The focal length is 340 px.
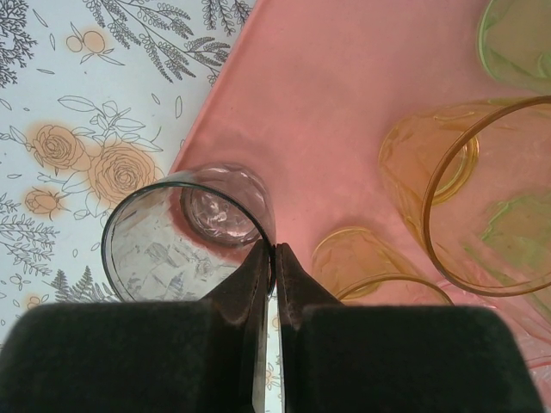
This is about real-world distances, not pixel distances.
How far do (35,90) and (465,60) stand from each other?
0.823ft

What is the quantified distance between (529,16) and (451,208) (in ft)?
0.387

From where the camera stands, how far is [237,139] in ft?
0.678

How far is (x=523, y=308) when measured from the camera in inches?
10.18

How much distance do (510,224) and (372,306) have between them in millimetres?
233

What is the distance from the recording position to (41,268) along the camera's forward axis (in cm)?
23.3

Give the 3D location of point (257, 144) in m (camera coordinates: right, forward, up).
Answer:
(-0.012, 0.208, 0.037)

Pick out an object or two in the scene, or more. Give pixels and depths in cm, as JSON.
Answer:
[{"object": "tray", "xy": [327, 103], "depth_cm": 20.2}]

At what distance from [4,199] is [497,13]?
30.8 cm

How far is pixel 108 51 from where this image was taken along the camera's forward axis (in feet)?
0.620

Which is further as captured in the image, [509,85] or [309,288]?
[509,85]

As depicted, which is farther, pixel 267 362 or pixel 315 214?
pixel 315 214

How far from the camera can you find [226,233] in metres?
0.209

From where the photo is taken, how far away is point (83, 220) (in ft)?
0.731

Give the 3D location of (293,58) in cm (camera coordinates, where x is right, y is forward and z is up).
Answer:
(0.9, 19.2, 8.3)

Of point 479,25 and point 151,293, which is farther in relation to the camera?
point 479,25

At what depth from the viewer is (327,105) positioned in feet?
0.663

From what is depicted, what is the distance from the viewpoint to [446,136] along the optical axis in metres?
0.131
